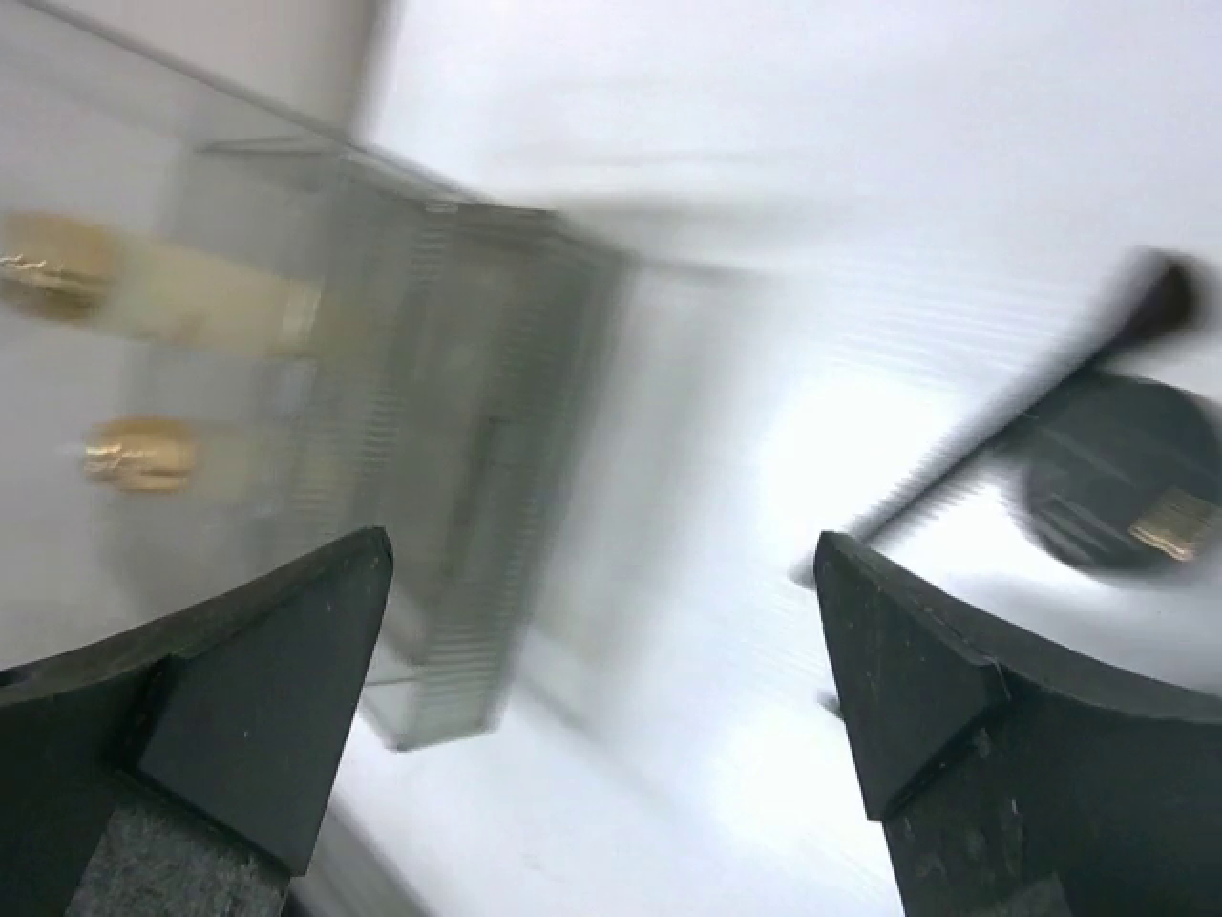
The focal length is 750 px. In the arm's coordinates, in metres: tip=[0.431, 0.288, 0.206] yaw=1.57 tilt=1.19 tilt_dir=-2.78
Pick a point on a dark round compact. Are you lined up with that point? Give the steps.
Dark round compact: at (1121, 467)
Going straight down, the gripper lands at: (930, 572)
Gap right in the image ≈ 0.069 m
Gap up in the image ≈ 0.030 m
Image right, in the arm's axes = (cos(yaw), sin(yaw)) = (cos(1.57), sin(1.57)) = (0.001, 1.000)
Image up, in the arm's axes = (-sin(yaw), cos(yaw)) = (-1.000, 0.001)
Move = gap right × image right + gap up × image up = 0.069 × (0.001, 1.000) + 0.030 × (-1.000, 0.001) = (-0.030, 0.069) m
Target = tip + move = (0.431, 0.288) + (-0.030, 0.069) = (0.401, 0.357) m
Length of the move = √((-0.030)² + 0.069²) = 0.075 m
Lined up (within 0.02 m)? 0.075 ≥ 0.02, so no
